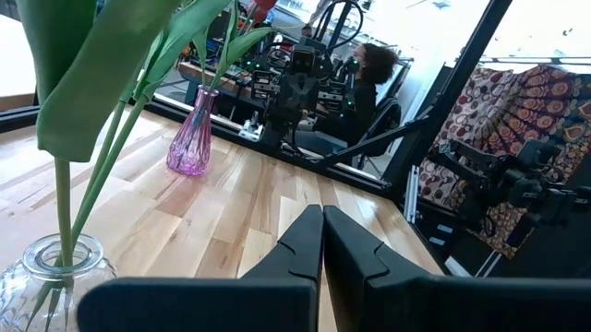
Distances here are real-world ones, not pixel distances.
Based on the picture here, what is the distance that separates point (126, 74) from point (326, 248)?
0.08 meters

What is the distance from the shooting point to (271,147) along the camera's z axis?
2.513 ft

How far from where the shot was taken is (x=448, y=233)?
2.751 feet

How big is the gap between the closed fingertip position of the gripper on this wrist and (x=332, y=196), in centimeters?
57.3

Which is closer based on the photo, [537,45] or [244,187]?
[244,187]

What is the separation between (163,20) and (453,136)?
3700mm

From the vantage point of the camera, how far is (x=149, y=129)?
0.63 metres

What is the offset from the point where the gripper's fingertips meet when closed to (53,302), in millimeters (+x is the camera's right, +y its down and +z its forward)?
(-139, 52, 47)

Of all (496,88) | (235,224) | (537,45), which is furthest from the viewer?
(537,45)

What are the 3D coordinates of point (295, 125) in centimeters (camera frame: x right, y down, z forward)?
(-0.6, -10.6, 74.8)

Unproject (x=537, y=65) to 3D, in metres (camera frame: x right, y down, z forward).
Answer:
(1.951, -0.840, 2.399)

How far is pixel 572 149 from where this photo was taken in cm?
201.8

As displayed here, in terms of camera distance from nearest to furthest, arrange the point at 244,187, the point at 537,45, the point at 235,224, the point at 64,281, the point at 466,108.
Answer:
the point at 64,281, the point at 235,224, the point at 244,187, the point at 466,108, the point at 537,45

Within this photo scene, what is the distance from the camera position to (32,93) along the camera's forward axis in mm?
573

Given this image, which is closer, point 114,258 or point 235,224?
point 114,258

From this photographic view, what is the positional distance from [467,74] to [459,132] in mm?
2870

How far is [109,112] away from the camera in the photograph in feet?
0.30

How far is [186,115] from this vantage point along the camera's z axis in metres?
0.75

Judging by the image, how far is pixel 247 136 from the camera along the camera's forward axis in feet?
2.54

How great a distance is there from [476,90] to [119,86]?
3.79 meters

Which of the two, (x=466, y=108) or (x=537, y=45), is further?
(x=537, y=45)

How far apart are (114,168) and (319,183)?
0.43m

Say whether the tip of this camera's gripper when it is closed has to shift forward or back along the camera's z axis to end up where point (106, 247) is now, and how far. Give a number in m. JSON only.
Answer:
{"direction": "forward", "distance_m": 0.199}

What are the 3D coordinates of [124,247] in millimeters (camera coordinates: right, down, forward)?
(-185, 85, 318)

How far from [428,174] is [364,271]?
3.66 meters

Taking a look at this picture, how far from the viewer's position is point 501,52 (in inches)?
148.21

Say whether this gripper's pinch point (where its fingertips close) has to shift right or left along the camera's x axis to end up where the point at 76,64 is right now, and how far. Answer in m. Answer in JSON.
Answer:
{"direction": "left", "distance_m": 0.068}
